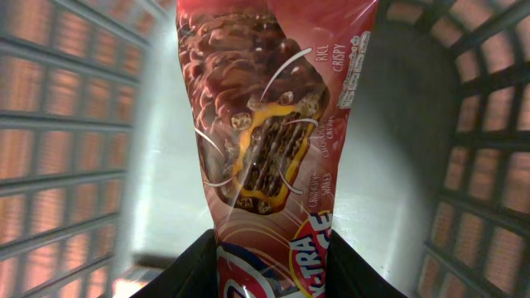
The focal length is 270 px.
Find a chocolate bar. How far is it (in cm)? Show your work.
Pixel: (258, 103)
Endpoints: (194, 119), (328, 92)
Size in pixels = sqrt((328 - 194)^2 + (119 - 92)^2) = 137 px
Physical size: about 3.5 cm
Depth = focal length * physical size / size in pixels = 270 * 3.5 / 137 = 6.9 cm
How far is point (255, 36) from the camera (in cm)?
6.6
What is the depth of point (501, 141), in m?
0.133
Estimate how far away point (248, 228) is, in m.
0.070
